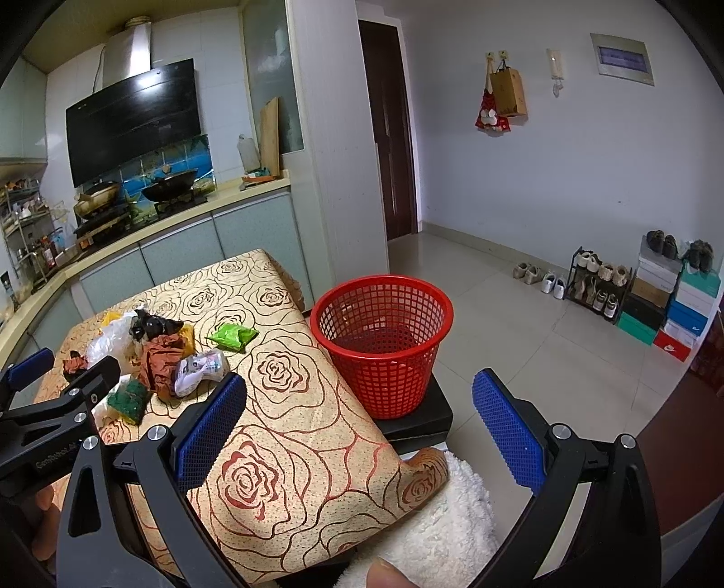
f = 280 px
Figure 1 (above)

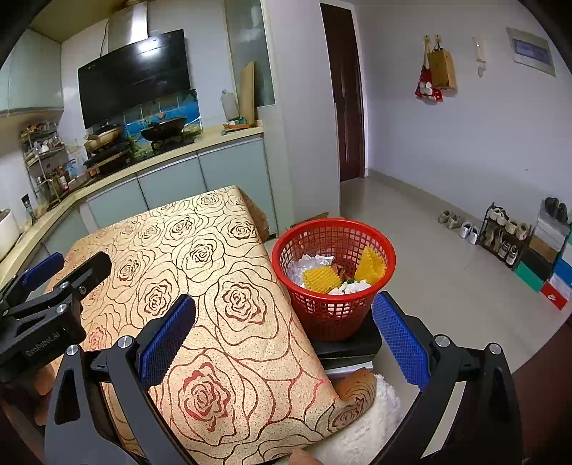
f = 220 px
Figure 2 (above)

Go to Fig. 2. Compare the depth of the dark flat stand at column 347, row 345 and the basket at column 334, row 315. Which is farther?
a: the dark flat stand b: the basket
a
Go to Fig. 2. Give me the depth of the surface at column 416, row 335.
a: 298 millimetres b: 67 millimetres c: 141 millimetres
b
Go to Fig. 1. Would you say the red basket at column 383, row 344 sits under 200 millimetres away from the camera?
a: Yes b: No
b
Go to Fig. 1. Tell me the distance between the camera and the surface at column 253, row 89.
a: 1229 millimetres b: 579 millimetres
a
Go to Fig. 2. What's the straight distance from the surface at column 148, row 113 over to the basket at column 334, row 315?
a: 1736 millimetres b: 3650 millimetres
a
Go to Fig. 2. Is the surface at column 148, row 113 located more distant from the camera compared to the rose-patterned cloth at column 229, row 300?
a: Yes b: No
a
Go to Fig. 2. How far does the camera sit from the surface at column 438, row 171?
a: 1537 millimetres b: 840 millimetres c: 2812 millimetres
a
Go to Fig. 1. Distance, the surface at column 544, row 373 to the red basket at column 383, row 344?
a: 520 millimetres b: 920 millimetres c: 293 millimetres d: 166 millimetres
b
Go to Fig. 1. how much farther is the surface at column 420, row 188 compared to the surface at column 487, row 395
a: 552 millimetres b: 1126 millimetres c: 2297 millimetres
c
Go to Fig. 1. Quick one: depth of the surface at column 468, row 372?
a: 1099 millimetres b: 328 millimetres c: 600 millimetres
a
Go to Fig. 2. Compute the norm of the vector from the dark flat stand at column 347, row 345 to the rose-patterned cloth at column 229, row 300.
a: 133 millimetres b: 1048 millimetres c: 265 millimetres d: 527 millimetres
c
